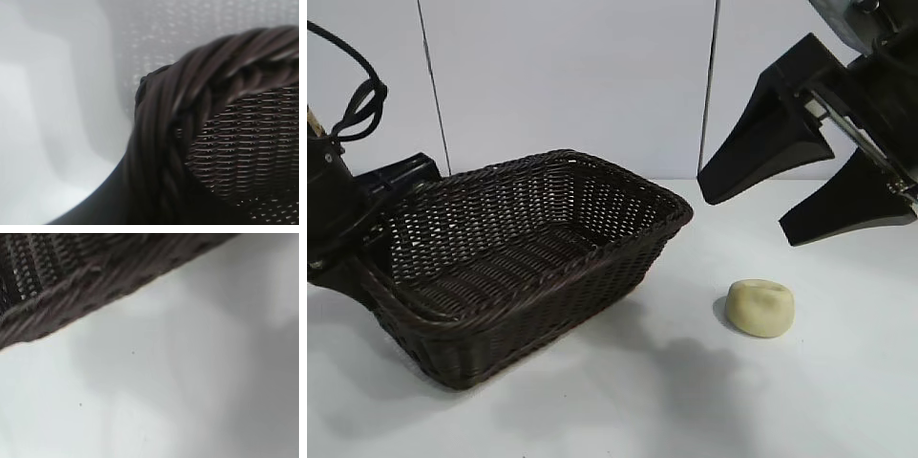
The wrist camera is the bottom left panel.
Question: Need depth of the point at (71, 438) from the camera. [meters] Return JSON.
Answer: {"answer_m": 0.346}

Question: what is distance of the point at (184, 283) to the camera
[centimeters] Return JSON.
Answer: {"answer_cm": 33.0}

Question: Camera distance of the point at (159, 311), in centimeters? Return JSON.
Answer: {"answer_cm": 33.4}

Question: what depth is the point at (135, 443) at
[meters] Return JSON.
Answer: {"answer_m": 0.326}

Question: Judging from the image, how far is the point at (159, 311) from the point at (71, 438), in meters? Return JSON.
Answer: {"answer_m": 0.108}

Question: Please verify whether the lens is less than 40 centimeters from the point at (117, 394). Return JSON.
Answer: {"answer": true}

